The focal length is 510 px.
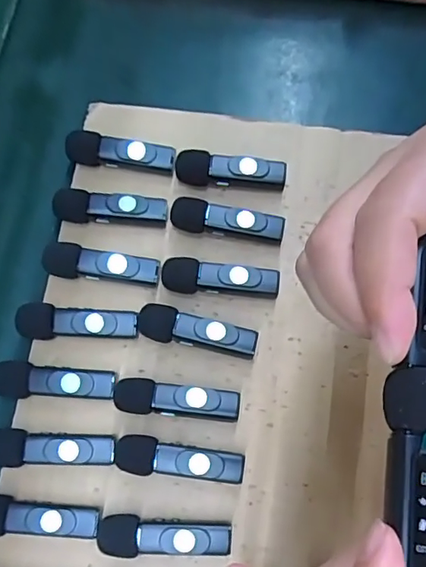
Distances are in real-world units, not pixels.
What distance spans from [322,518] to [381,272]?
154 mm

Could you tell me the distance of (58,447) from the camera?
0.807 feet

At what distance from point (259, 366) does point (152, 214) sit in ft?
0.354

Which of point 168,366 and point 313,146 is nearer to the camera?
point 168,366

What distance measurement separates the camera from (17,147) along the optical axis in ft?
1.078

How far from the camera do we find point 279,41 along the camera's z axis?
14.38 inches

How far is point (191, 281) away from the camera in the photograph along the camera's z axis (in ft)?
0.938

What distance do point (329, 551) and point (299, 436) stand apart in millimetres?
59

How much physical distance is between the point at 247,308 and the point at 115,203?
0.313 ft

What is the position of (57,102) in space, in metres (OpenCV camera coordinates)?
(-0.099, -0.113, 0.343)

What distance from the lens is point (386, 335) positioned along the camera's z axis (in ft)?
0.493

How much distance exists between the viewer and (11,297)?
293 millimetres

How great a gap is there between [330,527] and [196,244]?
0.568ft

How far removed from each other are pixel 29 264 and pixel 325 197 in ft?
0.591

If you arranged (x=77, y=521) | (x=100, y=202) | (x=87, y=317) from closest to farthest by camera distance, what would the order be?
(x=77, y=521)
(x=87, y=317)
(x=100, y=202)

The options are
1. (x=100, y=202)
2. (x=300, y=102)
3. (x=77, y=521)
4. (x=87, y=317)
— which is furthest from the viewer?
(x=300, y=102)

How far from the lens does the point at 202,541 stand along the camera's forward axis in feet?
0.750

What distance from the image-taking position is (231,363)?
27.7cm

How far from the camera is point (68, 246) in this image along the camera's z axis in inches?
11.44

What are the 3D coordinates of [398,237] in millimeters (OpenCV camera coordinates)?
(54, -13, 151)

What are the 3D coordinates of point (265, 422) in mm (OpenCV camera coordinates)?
(28, 74, 264)

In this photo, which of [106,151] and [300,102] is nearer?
[106,151]

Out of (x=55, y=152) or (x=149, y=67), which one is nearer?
(x=55, y=152)
